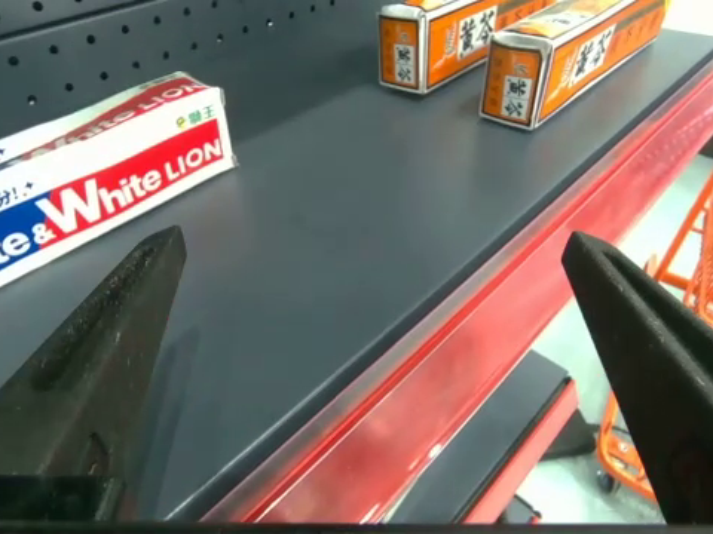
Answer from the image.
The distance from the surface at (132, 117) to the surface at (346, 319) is 5.3in.
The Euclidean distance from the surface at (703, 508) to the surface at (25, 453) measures 4.0in.
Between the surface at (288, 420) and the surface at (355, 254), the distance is 3.2in.
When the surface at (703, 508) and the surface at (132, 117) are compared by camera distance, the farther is the surface at (132, 117).
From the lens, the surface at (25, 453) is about 2.5in away.
